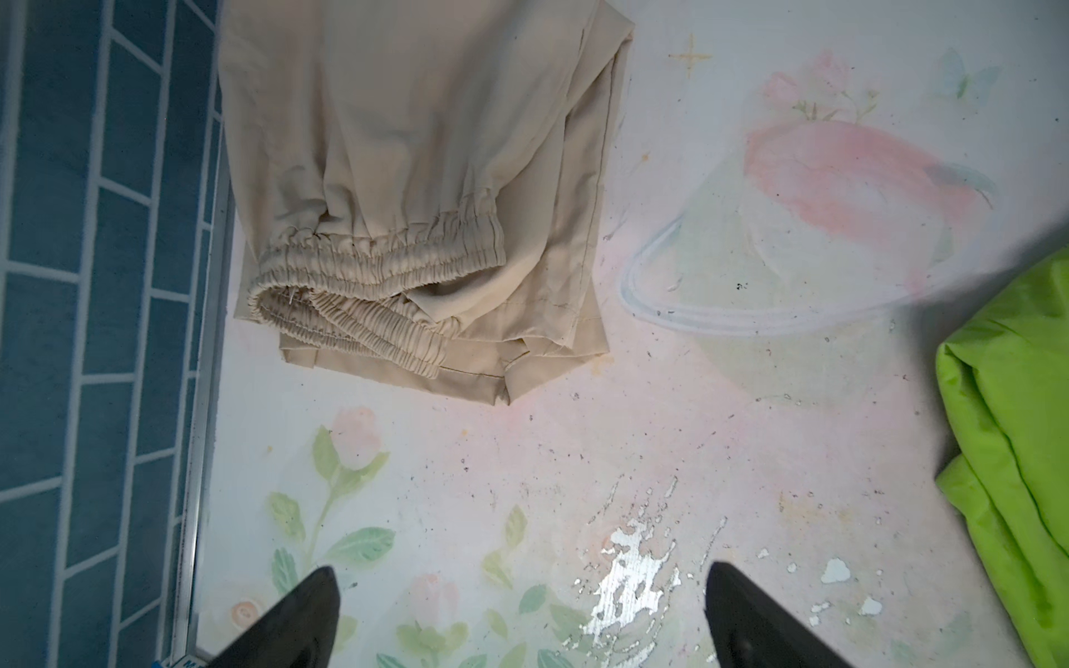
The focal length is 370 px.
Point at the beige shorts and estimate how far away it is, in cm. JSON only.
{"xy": [421, 121], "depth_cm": 25.3}
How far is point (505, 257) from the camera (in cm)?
23.4
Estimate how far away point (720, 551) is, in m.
0.286
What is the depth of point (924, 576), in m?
0.283
